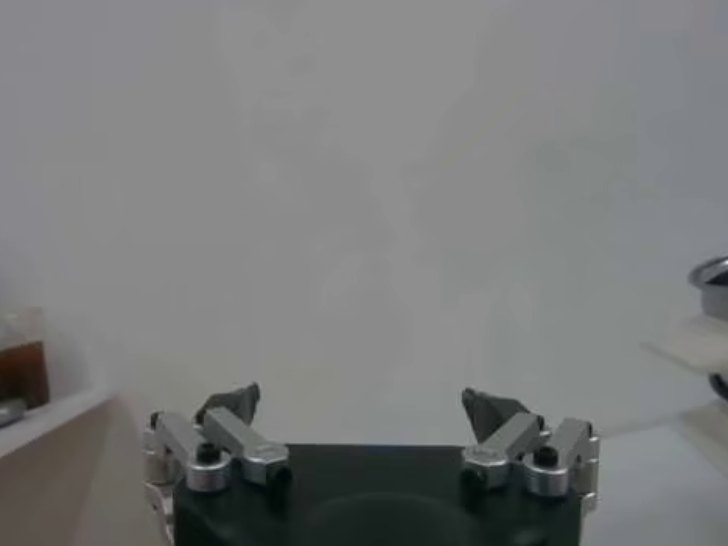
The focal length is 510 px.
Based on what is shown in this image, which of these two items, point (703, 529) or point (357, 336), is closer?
point (703, 529)

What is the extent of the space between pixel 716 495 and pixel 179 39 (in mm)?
779

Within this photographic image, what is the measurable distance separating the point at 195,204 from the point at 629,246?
548 mm

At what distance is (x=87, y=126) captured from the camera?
66.5 centimetres

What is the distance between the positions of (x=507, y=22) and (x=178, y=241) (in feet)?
1.639

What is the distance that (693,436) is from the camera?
334 millimetres

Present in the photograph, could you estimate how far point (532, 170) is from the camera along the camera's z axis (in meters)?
0.635

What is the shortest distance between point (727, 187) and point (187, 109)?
2.209ft

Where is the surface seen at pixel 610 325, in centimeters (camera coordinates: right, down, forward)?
(30.2, 6.5, 63.9)

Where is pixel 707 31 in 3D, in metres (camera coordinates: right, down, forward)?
(0.406, -0.285, 0.616)

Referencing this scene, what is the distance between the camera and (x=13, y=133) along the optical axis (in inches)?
26.45

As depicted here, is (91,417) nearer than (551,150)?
No

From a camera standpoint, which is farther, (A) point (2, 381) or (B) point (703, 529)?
(A) point (2, 381)

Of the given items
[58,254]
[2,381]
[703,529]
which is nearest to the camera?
[703,529]

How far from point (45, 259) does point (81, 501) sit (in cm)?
34.3

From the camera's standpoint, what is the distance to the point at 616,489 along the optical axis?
53.0 centimetres

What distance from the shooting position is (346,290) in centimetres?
65.7

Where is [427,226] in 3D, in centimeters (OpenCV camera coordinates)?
(7.8, -5.8, 64.6)

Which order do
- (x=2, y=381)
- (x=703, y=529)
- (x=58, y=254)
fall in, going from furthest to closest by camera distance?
(x=58, y=254)
(x=2, y=381)
(x=703, y=529)

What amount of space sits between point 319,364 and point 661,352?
425mm

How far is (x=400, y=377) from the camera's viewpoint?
2.163 ft

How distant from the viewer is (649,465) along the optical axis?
1.824ft

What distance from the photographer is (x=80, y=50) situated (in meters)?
0.661
